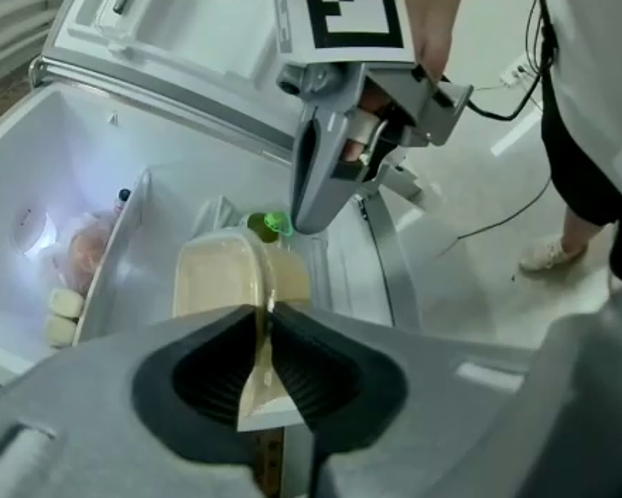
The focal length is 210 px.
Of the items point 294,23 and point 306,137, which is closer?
point 294,23

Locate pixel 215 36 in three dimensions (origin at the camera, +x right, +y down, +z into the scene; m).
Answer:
(-0.143, -0.350, 0.220)

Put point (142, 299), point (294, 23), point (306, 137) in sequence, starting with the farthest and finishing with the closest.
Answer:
point (142, 299), point (306, 137), point (294, 23)

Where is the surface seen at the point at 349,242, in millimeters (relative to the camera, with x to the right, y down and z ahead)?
(102, -15, 573)

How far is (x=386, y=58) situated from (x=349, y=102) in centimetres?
3.1

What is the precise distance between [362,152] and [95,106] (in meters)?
0.476

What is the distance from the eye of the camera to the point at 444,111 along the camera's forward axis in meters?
0.136

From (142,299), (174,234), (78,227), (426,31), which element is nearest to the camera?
(426,31)

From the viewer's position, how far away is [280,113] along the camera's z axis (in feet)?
1.119

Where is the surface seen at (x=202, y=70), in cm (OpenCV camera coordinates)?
(-16.9, -29.3, 24.3)

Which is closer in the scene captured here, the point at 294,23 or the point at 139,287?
the point at 294,23

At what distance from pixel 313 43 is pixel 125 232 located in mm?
547

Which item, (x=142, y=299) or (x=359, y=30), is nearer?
(x=359, y=30)

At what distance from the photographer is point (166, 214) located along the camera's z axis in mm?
535

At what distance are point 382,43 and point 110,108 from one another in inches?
17.98

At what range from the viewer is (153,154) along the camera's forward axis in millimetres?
347

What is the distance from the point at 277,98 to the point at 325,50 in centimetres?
31.2

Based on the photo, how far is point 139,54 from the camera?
0.575 feet

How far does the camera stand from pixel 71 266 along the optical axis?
0.236m

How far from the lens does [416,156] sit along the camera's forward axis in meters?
1.094

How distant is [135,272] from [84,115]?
1.514ft

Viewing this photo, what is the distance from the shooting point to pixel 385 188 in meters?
0.591

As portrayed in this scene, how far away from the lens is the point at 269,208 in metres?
0.581
